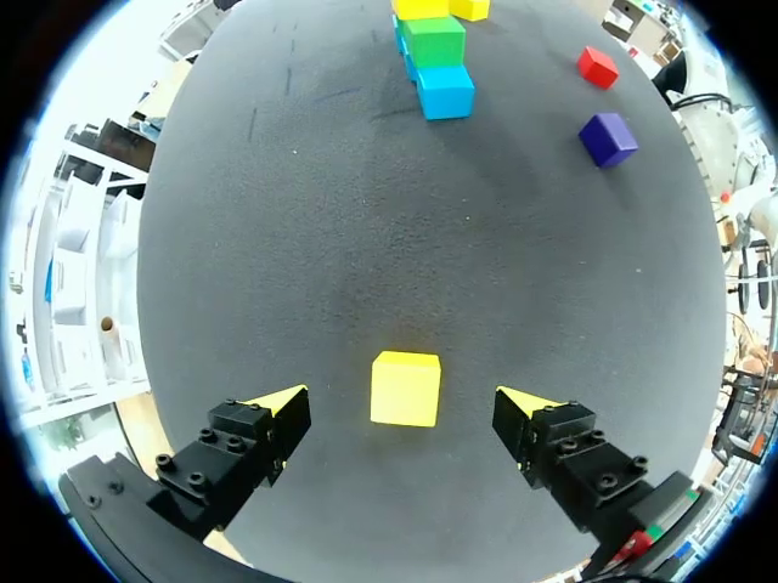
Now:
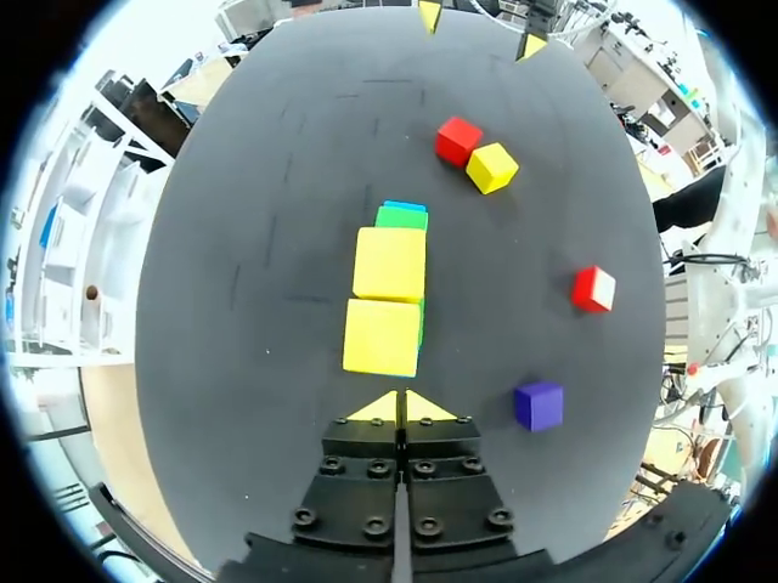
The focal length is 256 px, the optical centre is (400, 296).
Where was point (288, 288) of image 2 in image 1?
[315, 96]
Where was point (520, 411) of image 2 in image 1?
[596, 145]
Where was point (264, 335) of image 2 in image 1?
[291, 140]
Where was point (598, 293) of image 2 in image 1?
[599, 58]
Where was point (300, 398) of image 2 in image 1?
[345, 179]
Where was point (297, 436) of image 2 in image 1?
[345, 234]
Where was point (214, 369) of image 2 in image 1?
[229, 211]
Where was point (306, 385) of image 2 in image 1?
[350, 161]
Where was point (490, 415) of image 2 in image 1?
[571, 157]
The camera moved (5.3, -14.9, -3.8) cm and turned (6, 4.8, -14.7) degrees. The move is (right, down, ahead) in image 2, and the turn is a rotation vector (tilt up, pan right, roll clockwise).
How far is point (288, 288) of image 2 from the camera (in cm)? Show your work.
Match in image 1: (315, 96)
Lens distortion: too large to triangulate
Depth ≈ 19.7 cm
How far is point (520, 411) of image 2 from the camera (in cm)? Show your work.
Match in image 1: (596, 145)
Lens distortion: too large to triangulate
Depth ≈ 17.5 cm
